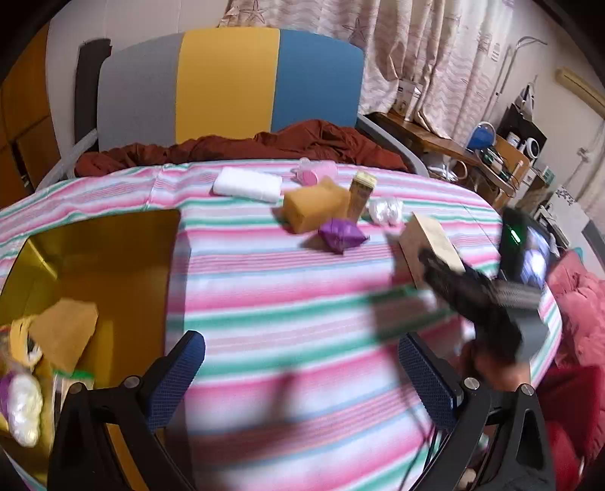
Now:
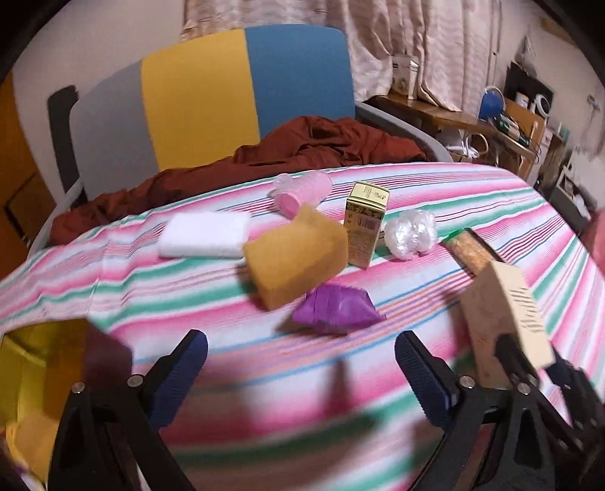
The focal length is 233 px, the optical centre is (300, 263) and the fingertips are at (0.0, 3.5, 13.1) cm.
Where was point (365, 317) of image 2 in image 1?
[360, 235]
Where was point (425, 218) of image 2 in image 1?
[396, 202]
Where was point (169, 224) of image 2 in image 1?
[222, 172]
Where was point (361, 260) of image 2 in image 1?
[353, 219]
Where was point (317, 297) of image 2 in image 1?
[333, 222]
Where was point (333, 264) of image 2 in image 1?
[339, 212]
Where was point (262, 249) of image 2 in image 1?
[299, 193]
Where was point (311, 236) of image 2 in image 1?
[329, 193]
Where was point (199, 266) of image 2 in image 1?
[244, 203]
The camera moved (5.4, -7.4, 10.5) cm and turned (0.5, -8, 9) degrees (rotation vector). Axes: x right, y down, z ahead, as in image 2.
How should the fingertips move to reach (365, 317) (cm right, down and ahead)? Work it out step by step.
Same point in image 1: (360, 235)
Lens distortion: small
With the camera's turn undone = (360, 235) rotated by (-0.5, 8, -9) degrees = (391, 224)
Disparity in y = 224 - 317 = -93 px
Pixels from centre = 224 - 263 = -39 px
Depth = (focal length × move down - pixels from centre × move ahead) / disparity = (233 × (-7.4) - (-39) × 10.5) / (-93) = (-1724.2 - (-409.5)) / (-93) = -1314.7 / (-93) = 14.1 cm
Right of the camera ≈ 4.1 cm
Down from the camera ≈ 3.4 cm
From the fingertips = (right, down, depth) - fingertips = (4.1, 3.4, 14.1) - (0.0, 3.5, 13.1) = (4.1, -0.1, 1.0) cm
Would closing now pinch that exact spot? maybe
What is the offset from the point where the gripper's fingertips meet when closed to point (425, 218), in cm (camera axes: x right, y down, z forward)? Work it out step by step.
Same point in image 1: (396, 202)
Lens distortion: too large to triangulate
Estimated depth ≈ 20.6 cm
Right of the camera ≈ 12.5 cm
Down from the camera ≈ -4.5 cm
From the fingertips = (right, down, depth) - fingertips = (12.5, -4.5, 20.6) - (0.0, 3.5, 13.1) = (12.5, -8.0, 7.5) cm
Would closing now pinch that exact spot? no
